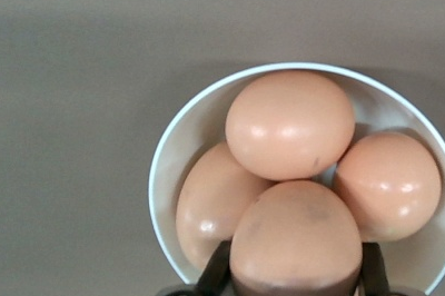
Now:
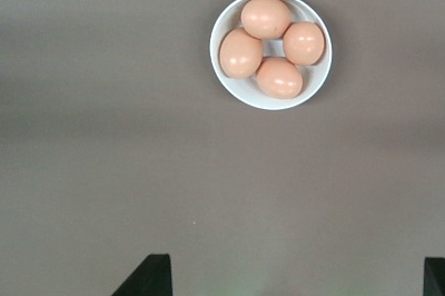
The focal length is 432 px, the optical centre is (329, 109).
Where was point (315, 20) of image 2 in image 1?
[416, 126]
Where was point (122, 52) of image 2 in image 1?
out of view
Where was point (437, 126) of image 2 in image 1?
out of view
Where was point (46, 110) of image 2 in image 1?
out of view
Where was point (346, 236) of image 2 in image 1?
out of view
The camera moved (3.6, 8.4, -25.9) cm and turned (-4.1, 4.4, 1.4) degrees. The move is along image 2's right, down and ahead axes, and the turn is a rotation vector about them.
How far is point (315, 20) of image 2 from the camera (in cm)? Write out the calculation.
Same point in image 1: (416, 126)
Lens distortion: small
With the camera's turn undone = (416, 126) rotated by (4.1, -4.4, -1.4) degrees = (382, 93)
Shift in y = 93 − 20 = 73 px
Pixels from centre = 93 − 109 = -16 px
Depth = (focal length × move down − pixels from centre × move ahead) / shift = (432 × 8.4 − (-16) × (-25.9)) / 73 = (3628.8 − 414.4) / 73 = 3214.4 / 73 = 44.0 cm
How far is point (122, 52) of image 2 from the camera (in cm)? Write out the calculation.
Same point in image 1: out of view, so can't triangulate
Depth by eye ≈ 46.8 cm
